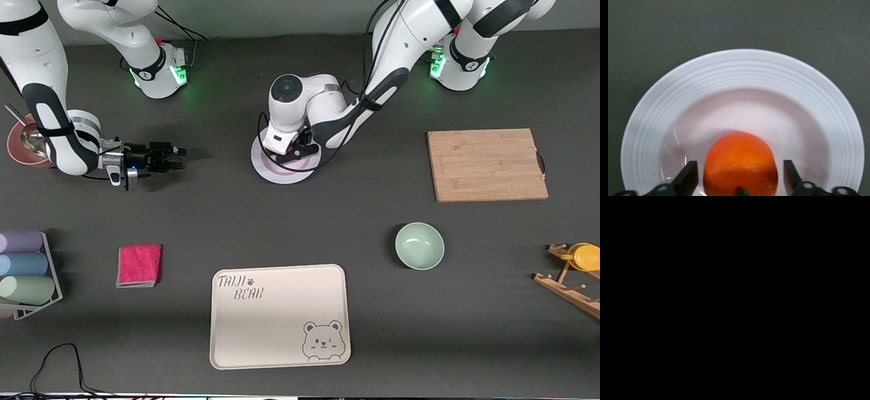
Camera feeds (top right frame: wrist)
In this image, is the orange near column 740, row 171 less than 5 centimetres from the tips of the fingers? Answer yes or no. Yes.
